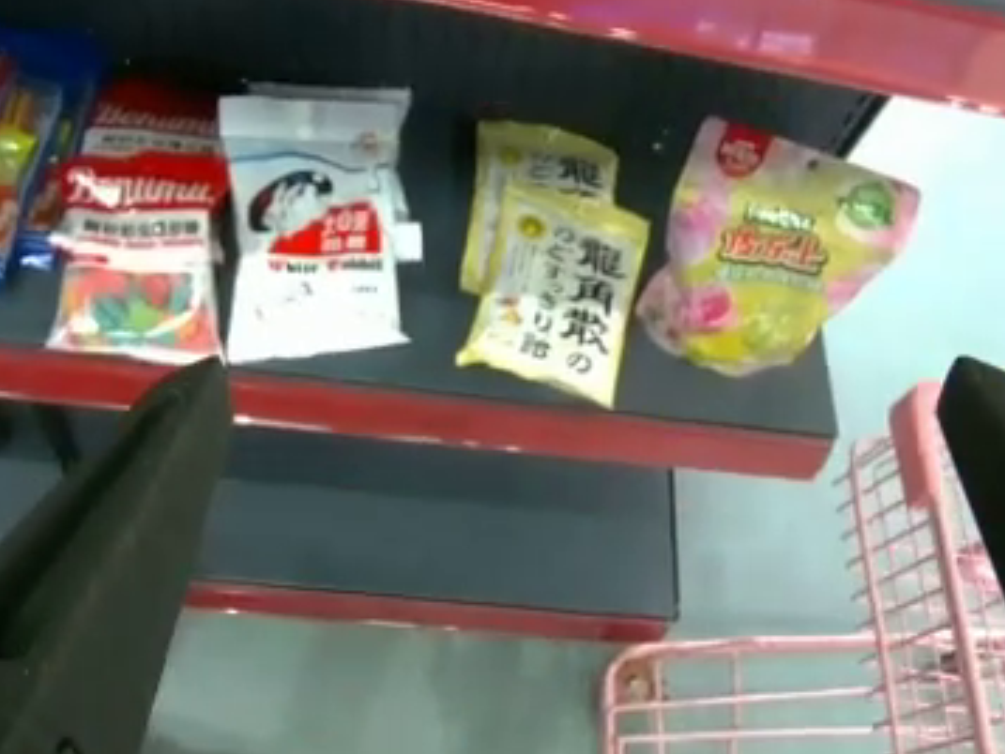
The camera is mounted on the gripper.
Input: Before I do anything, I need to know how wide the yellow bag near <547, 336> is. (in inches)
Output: 4.7 in
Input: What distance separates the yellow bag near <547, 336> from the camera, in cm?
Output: 75.2 cm
